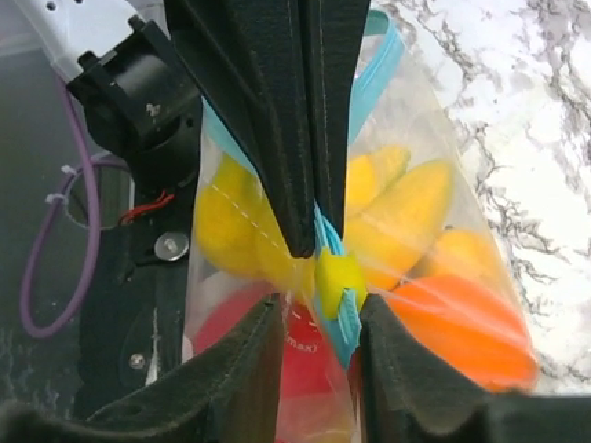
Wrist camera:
As far as I can tell, the spot at pixel (391,355) is 94 mm from the camera.
Of the spot at pixel (480,77) and the spot at pixel (92,18), nearest the camera position is the spot at pixel (92,18).
distance from the spot at pixel (181,418) to the spot at pixel (507,92) is roughly 522 mm
Given the spot at pixel (21,361) and the spot at pixel (507,92), the farther one from the lens is the spot at pixel (507,92).
The Euclidean distance from the spot at pixel (92,18) to the spot at pixel (544,110) measures 391 mm.
